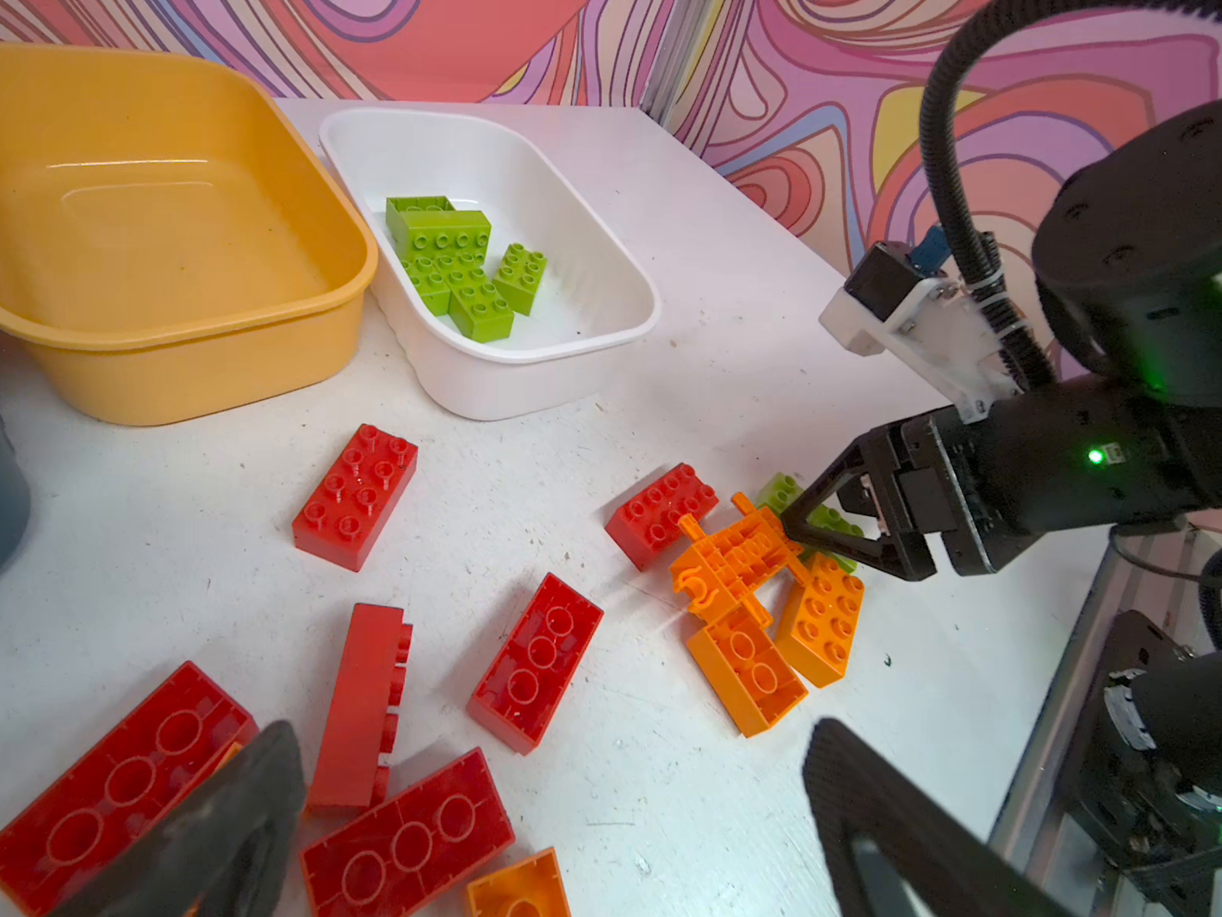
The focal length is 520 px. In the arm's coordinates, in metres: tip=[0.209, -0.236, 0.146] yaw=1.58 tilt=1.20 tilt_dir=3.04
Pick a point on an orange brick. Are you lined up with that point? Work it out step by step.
Orange brick: pixel (514, 899)
Where the gripper would land if it went straight down: (448, 848)
Offset right in the picture ~ 0.024 m
Offset up in the picture ~ -0.012 m
Picture right, in the arm's axes = (cos(yaw), sin(yaw)) = (cos(1.58), sin(1.58)) = (-0.009, 1.000)
Picture up, in the arm's axes = (-sin(yaw), cos(yaw)) = (-1.000, -0.009)
Move = offset right * picture right + offset up * picture up = 0.024 * (-0.009, 1.000) + (-0.012) * (-1.000, -0.009) = (0.012, 0.024) m
Goal = tip + move = (0.209, -0.236) + (0.012, 0.024) = (0.221, -0.212) m
Distance to move = sqrt(0.012**2 + 0.024**2) = 0.027 m
Lined up (within 0.02 m)? 0.027 >= 0.02, so no
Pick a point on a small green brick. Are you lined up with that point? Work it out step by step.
Small green brick: pixel (520, 273)
Where the gripper would land if it went straight down: (448, 848)
Offset right in the picture ~ 0.010 m
Offset up in the picture ~ 0.323 m
Picture right, in the arm's axes = (cos(yaw), sin(yaw)) = (cos(1.58), sin(1.58)) = (-0.009, 1.000)
Picture up, in the arm's axes = (-sin(yaw), cos(yaw)) = (-1.000, -0.009)
Move = offset right * picture right + offset up * picture up = 0.010 * (-0.009, 1.000) + 0.323 * (-1.000, -0.009) = (-0.323, 0.007) m
Goal = tip + move = (0.209, -0.236) + (-0.323, 0.007) = (-0.114, -0.229) m
Distance to move = sqrt((-0.323)**2 + 0.007**2) = 0.323 m
Lined up (within 0.02 m)? 0.323 >= 0.02, so no
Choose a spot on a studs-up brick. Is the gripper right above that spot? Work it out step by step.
Studs-up brick: pixel (339, 521)
Where the gripper would land if it went straight down: (448, 848)
Offset right in the picture ~ -0.062 m
Offset up in the picture ~ 0.110 m
Picture right, in the arm's axes = (cos(yaw), sin(yaw)) = (cos(1.58), sin(1.58)) = (-0.009, 1.000)
Picture up, in the arm's axes = (-sin(yaw), cos(yaw)) = (-1.000, -0.009)
Move = offset right * picture right + offset up * picture up = -0.062 * (-0.009, 1.000) + 0.110 * (-1.000, -0.009) = (-0.109, -0.063) m
Goal = tip + move = (0.209, -0.236) + (-0.109, -0.063) = (0.100, -0.299) m
Distance to move = sqrt((-0.109)**2 + (-0.063)**2) = 0.126 m
Lined up (within 0.02 m)? 0.126 >= 0.02, so no
